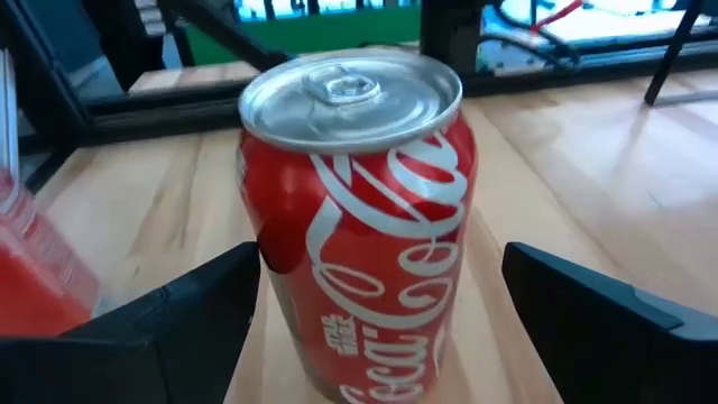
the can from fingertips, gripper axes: 0 inches to the left, 1 inch up, 1 inch back.
